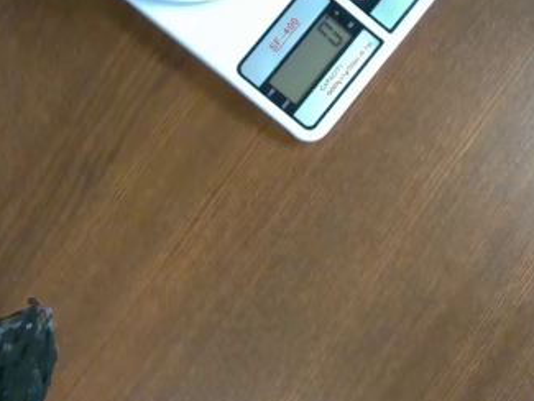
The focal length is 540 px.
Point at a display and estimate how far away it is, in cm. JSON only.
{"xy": [327, 40], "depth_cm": 30.4}
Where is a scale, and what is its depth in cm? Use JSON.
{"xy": [294, 15], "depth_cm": 30.2}
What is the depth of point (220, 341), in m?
0.30
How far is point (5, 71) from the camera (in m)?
0.32
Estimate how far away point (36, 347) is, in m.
0.09
